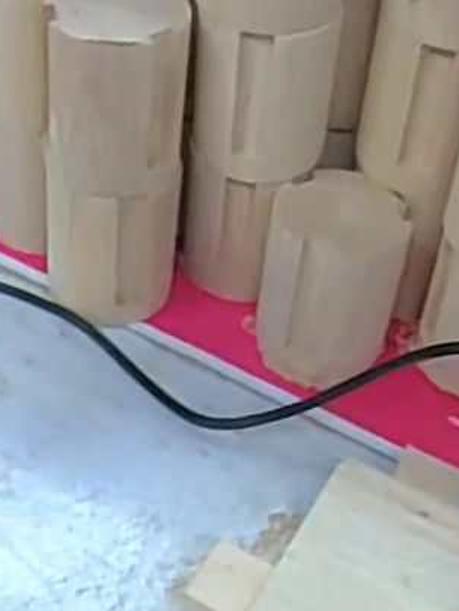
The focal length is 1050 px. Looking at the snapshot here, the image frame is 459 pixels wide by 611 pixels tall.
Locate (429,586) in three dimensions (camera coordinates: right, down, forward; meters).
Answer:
(0.094, 0.132, 0.512)

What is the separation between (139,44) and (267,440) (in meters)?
0.234

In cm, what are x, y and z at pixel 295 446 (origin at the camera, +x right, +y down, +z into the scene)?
(3.7, 7.9, 60.7)

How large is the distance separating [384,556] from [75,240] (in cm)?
25.0

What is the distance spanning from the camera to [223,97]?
0.586m

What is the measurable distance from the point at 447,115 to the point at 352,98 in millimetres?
77

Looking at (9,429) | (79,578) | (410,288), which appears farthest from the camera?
(410,288)

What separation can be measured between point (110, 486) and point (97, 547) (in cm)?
3.8

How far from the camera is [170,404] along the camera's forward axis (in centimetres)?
62.1

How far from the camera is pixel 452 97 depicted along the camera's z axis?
1.871ft

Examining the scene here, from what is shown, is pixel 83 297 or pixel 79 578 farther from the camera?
pixel 83 297

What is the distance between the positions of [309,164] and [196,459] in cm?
18.8

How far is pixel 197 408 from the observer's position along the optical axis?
2.030 feet

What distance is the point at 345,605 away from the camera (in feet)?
1.644

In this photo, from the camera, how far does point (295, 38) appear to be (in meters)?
0.555

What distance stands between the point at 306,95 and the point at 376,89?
0.040 meters

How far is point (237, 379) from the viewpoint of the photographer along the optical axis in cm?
62.9

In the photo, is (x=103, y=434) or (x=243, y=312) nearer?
(x=103, y=434)

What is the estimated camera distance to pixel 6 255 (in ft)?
2.289

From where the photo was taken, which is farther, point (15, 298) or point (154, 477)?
point (15, 298)

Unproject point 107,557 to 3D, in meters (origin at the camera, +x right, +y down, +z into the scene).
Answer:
(-0.063, 0.128, 0.542)

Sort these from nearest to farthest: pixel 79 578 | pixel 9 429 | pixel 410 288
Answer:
pixel 79 578, pixel 9 429, pixel 410 288

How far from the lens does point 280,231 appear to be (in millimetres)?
596
